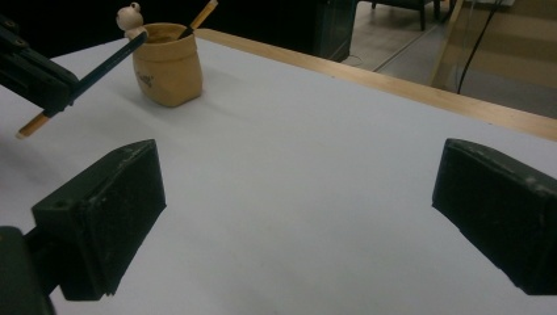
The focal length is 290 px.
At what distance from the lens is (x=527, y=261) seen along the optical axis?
0.213ft

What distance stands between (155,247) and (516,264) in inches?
7.82

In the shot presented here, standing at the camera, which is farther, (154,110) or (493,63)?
(493,63)

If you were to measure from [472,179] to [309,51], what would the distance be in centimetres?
157.2

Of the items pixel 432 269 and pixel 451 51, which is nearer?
pixel 432 269

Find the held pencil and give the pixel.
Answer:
(108, 62)

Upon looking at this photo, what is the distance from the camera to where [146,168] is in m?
0.079

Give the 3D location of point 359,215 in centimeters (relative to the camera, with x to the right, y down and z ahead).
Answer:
(6.3, 4.6, 22.2)

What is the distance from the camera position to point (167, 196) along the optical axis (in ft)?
0.775

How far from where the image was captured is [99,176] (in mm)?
64

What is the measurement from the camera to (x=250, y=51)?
1.756 ft

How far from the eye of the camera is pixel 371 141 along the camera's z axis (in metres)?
0.297

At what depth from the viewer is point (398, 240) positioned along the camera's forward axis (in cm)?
20.5

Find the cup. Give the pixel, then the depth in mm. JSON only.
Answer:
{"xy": [167, 62], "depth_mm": 310}

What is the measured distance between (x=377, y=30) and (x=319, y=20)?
1748 mm

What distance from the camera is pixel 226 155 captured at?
278 millimetres

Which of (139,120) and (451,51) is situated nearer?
(139,120)

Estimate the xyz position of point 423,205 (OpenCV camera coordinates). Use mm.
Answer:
(118, 39, 230)

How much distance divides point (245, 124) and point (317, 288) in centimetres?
19.5
